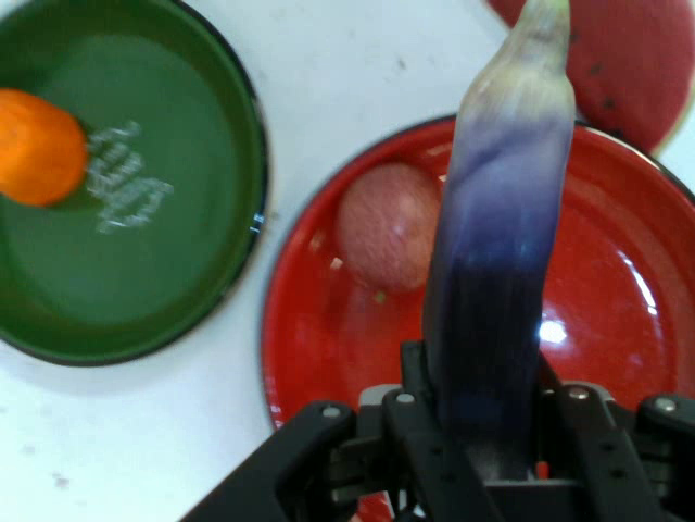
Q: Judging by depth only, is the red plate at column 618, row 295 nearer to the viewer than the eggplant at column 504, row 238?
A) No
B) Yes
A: A)
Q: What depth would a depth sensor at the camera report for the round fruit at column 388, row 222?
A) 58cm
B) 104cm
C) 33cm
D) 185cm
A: C)
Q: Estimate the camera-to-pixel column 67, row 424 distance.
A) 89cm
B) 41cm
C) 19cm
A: B)
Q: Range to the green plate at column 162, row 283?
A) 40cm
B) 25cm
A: A)
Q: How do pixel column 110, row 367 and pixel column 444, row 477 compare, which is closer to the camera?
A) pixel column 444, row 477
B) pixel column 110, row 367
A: A)
